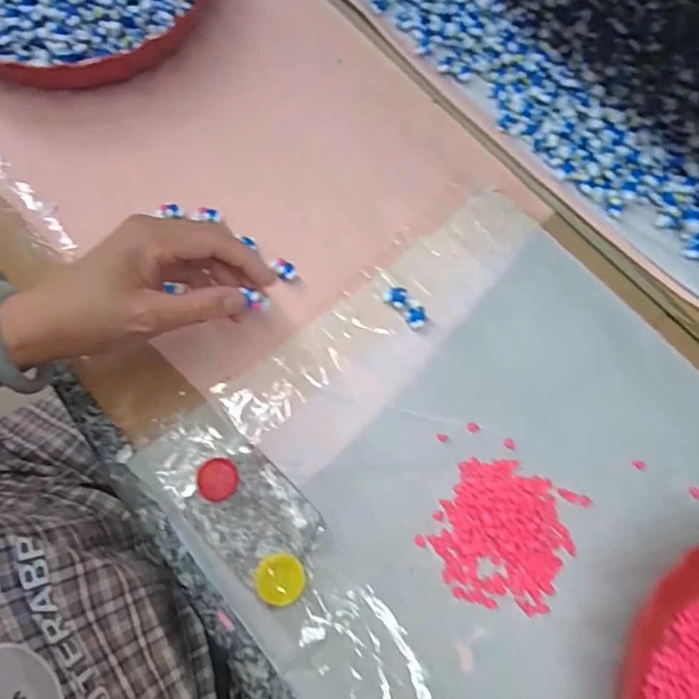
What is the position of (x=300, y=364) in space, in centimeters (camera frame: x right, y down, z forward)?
(-3.5, 1.1, 40.1)

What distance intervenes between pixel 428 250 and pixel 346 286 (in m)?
0.07

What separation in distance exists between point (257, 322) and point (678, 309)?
0.32 meters

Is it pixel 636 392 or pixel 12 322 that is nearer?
pixel 12 322

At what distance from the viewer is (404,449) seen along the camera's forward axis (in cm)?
38.5

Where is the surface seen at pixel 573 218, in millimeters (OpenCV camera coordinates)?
(182, -107, 454)

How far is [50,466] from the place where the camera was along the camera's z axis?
445 millimetres

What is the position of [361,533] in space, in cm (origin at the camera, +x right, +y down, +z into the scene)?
(0.8, 12.2, 36.8)

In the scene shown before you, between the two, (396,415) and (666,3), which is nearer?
(396,415)

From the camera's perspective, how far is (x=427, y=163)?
0.47 meters

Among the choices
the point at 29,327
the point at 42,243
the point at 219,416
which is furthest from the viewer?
the point at 42,243

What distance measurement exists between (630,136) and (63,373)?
46.9cm

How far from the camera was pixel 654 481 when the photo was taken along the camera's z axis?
0.40 metres

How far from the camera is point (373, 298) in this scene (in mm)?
419

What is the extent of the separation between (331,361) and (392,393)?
0.163 ft

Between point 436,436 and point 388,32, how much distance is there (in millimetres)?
364

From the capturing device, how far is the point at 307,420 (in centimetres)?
38.8

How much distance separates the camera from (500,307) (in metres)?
0.42

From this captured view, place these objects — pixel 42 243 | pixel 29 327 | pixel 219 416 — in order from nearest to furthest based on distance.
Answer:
1. pixel 29 327
2. pixel 219 416
3. pixel 42 243

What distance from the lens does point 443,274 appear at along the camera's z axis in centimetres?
43.0

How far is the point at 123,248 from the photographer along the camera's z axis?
1.011ft

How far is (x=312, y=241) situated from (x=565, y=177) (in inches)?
8.30
